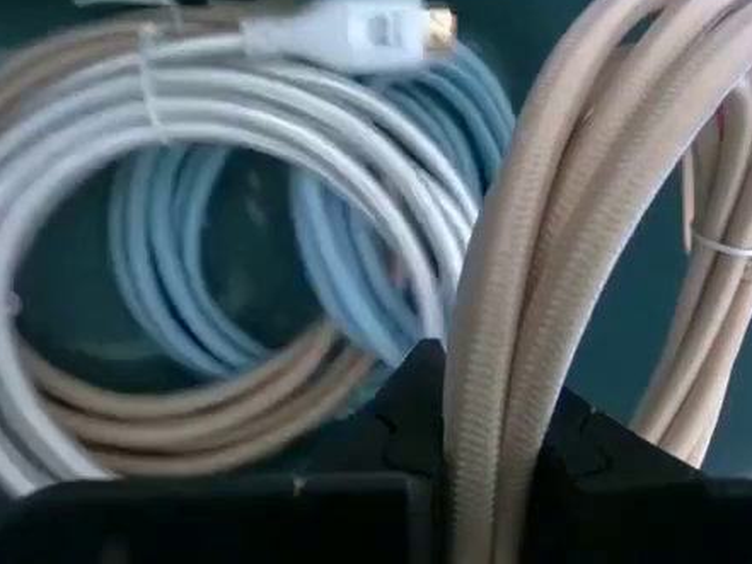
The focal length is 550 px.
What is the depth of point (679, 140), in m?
0.07
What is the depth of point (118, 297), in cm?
17.0
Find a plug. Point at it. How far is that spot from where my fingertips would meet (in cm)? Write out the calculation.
Where the fingertips would meet: at (458, 359), depth ≈ 11.0 cm
Plug: at (362, 33), depth ≈ 13.4 cm
Forward = object depth − fingertip depth = 13.4 − 11.0 = 2.4 cm
Right of the fingertips ≈ -2.1 cm
Down from the fingertips ≈ -7.5 cm
Straight-line distance = √(forward² + right² + down²) = √(2.4² + (-2.1)² + (-7.5)²) = 8.1 cm
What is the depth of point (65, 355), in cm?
16.5
